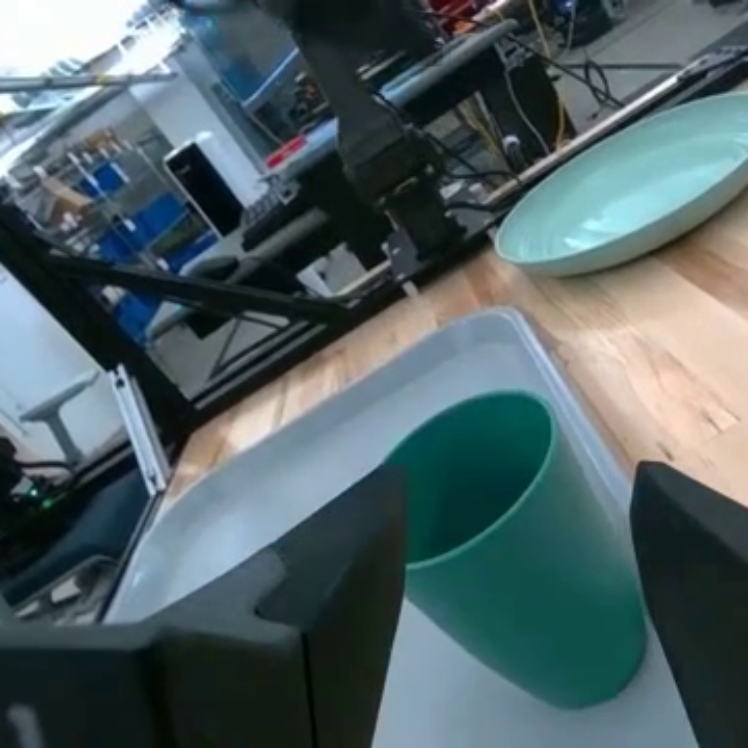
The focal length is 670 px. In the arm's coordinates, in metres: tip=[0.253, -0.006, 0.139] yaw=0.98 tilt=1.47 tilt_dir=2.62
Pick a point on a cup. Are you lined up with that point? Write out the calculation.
Cup: at (522, 582)
Going straight down, the gripper lands: below the picture
Gap right in the picture ≈ -0.037 m
Gap up in the picture ≈ 0.066 m
Picture right, in the arm's axes = (cos(yaw), sin(yaw)) = (cos(0.98), sin(0.98)) = (0.557, 0.830)
Picture up, in the arm's axes = (-sin(yaw), cos(yaw)) = (-0.830, 0.557)
Move = gap right × picture right + gap up × picture up = -0.037 × (0.557, 0.830) + 0.066 × (-0.830, 0.557) = (-0.075, 0.006) m
Target = tip + move = (0.253, -0.006) + (-0.075, 0.006) = (0.178, 0.000) m
Length of the move = √((-0.075)² + 0.006²) = 0.075 m
Lined up (within 0.02 m)? 0.075 ≥ 0.02, so no
